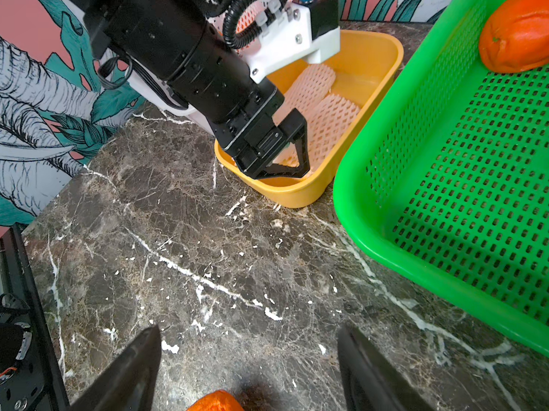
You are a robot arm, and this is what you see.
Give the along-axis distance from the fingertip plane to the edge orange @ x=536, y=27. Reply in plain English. 22.4 centimetres more.
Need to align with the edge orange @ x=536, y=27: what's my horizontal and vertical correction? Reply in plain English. Shift 27.9 centimetres right and 11.8 centimetres up.
